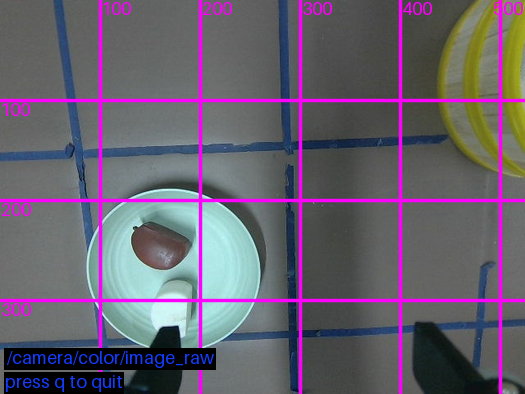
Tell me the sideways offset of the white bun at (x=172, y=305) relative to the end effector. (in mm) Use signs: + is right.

-119

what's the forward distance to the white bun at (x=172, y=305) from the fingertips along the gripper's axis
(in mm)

263

